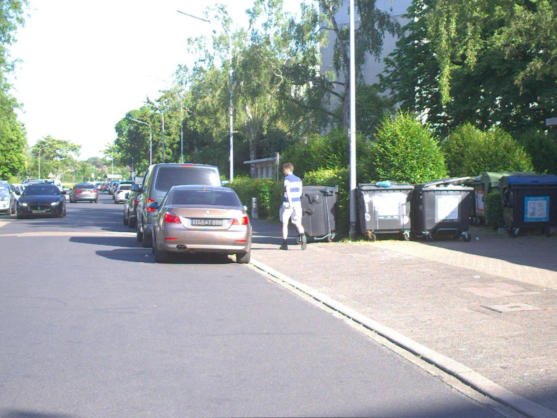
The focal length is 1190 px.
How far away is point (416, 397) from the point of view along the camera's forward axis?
8.93 meters

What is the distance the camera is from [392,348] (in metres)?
11.6

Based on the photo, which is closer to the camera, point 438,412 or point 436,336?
point 438,412

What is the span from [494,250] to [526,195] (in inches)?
145

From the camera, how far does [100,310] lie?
14.2 metres

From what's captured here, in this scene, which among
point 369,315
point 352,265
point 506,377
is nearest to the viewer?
point 506,377

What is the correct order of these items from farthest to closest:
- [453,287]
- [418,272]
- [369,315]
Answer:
[418,272] > [453,287] > [369,315]

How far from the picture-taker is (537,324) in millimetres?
12651

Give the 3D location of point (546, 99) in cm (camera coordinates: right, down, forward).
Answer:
(1540, -624, 6824)

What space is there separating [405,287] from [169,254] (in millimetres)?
6574

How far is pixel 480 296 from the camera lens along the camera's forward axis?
15.6 meters

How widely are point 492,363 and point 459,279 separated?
7.53 m

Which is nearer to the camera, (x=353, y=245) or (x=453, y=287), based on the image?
(x=453, y=287)

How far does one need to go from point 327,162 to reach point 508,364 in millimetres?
26279

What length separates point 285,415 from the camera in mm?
7994

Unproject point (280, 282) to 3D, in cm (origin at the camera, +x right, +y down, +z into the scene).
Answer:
(4, 116, 1897)

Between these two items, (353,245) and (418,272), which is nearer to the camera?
(418,272)

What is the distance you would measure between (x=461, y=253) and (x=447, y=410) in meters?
15.3

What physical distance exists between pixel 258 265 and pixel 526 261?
5.01 m

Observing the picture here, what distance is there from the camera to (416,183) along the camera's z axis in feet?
90.3

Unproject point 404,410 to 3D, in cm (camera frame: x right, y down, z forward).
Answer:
(88, 139, 830)

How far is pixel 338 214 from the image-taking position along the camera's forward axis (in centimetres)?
2752

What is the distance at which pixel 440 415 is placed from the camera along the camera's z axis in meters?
8.13
